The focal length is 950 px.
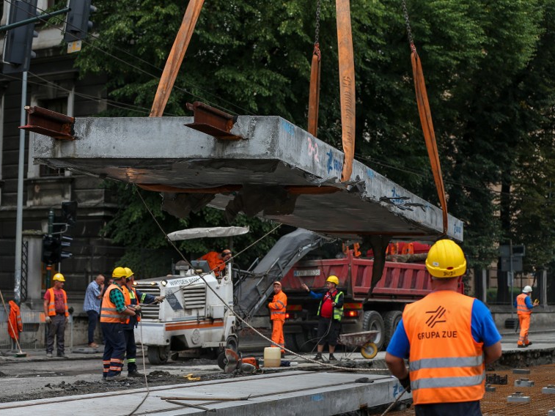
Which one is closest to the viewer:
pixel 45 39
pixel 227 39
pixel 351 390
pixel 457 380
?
pixel 457 380

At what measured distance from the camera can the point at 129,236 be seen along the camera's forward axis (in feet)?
92.6

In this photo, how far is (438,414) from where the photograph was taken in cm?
583

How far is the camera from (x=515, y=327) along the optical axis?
41.2 m

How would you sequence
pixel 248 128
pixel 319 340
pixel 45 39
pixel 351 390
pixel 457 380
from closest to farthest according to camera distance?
pixel 457 380 < pixel 248 128 < pixel 351 390 < pixel 319 340 < pixel 45 39

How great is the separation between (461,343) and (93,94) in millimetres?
25230

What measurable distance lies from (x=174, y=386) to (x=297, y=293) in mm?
12472

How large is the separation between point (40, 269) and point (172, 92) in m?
6.33

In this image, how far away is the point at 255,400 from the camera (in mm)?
9482

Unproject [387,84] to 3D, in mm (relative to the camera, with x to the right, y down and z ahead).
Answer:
(3368, -3784, 29245)

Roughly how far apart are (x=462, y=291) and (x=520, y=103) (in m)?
14.7

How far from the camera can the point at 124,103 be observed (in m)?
28.6

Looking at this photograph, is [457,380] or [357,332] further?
[357,332]

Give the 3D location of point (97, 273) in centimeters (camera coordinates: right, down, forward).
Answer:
(-540, 197, 2861)

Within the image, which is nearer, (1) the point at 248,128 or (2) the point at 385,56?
(1) the point at 248,128

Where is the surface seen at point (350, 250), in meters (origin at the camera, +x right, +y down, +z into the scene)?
(1.74, 1.00, 22.63)

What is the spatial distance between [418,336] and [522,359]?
15999 millimetres

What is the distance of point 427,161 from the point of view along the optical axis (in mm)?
31264

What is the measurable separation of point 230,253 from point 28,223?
1347 centimetres

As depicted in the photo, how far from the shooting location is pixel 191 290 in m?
19.5

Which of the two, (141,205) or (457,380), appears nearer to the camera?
(457,380)

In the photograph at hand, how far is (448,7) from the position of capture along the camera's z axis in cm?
2880

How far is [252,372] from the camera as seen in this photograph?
1395cm
